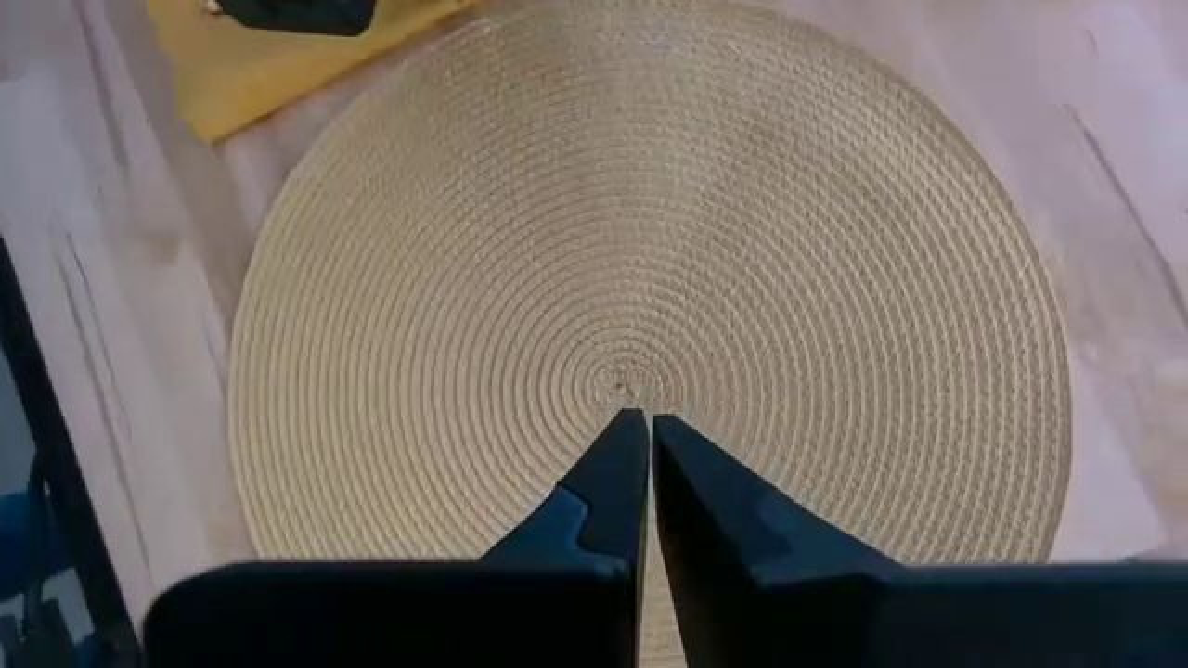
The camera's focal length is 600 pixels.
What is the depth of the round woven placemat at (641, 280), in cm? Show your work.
Physical span ≈ 36.4 cm
Endpoints: (246, 277), (1048, 284)
Apparent span = √((1048 − 246)² + (284 − 277)²) = 802 px
Distance = focal length × physical span ÷ apparent span = 600 × 36.4 ÷ 802 = 27.2 cm
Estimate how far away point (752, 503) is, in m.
0.07
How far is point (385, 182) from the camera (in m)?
0.29
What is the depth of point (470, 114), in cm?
28.3
